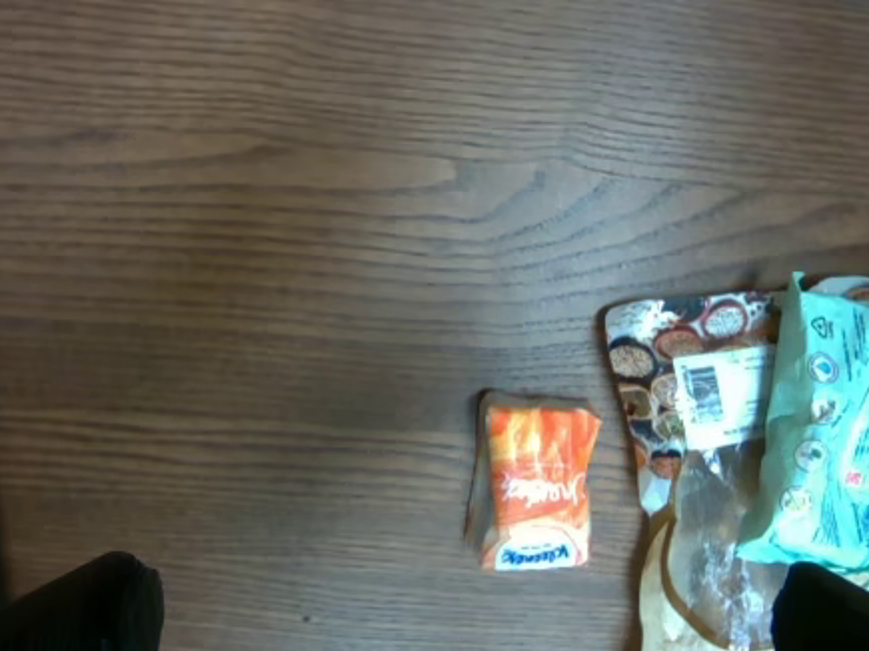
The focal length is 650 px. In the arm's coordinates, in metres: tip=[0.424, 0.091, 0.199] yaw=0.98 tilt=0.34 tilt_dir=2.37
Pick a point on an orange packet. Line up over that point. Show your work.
Orange packet: pixel (536, 440)
Going straight down, the gripper lands at: (430, 380)
Offset right in the image: about 0.044 m
Offset up in the image: about -0.020 m
Image right, in the arm's axes = (cos(yaw), sin(yaw)) = (cos(0.98), sin(0.98)) = (0.557, 0.830)
Image up, in the arm's axes = (-sin(yaw), cos(yaw)) = (-0.830, 0.557)
Move = offset right * image right + offset up * image up = 0.044 * (0.557, 0.830) + (-0.020) * (-0.830, 0.557) = (0.041, 0.025) m
Target = tip + move = (0.424, 0.091) + (0.041, 0.025) = (0.465, 0.116) m
Distance to move = sqrt(0.041^2 + 0.025^2) = 0.048 m
Lined up before the move (within 0.02 m)? 0.048 >= 0.02, so no
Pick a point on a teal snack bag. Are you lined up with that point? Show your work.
Teal snack bag: pixel (856, 352)
Going straight down, the gripper lands at: (430, 380)
Offset right in the image: about 0.170 m
Offset up in the image: about 0.019 m
Image right, in the arm's axes = (cos(yaw), sin(yaw)) = (cos(0.98), sin(0.98)) = (0.557, 0.830)
Image up, in the arm's axes = (-sin(yaw), cos(yaw)) = (-0.830, 0.557)
Move = offset right * image right + offset up * image up = 0.170 * (0.557, 0.830) + 0.019 * (-0.830, 0.557) = (0.079, 0.152) m
Target = tip + move = (0.424, 0.091) + (0.079, 0.152) = (0.503, 0.243) m
Distance to move = sqrt(0.079^2 + 0.152^2) = 0.171 m
Lined up (within 0.02 m)? 0.171 >= 0.02, so no
